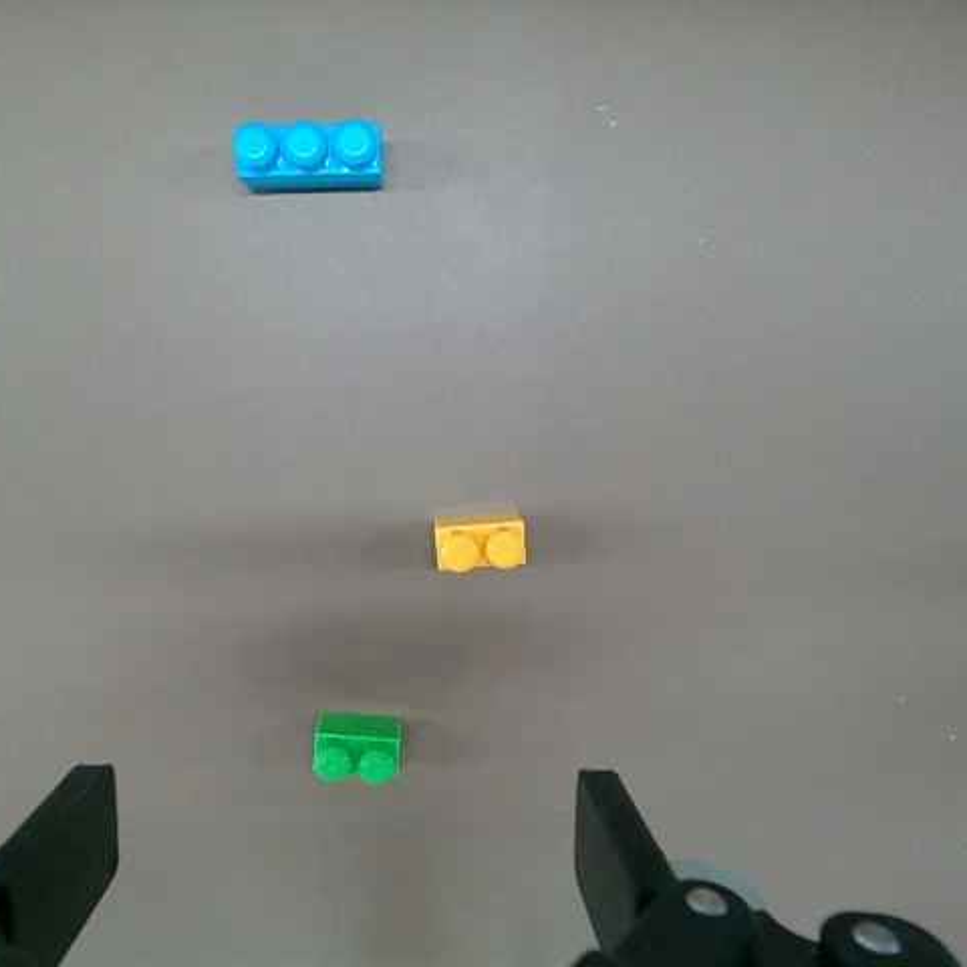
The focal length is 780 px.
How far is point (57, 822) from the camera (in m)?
0.125
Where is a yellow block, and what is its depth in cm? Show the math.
Location: (470, 542)
Edge pixels: (437, 545), (525, 540)
Size in pixels = √((525 - 437)² + (545 - 540)²) = 88 px
True size ≈ 6.0 cm
Depth = focal length × true size / size in pixels = 780 × 6.0 / 88 = 53.2 cm
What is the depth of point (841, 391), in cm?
56.4
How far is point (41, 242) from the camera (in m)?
0.552
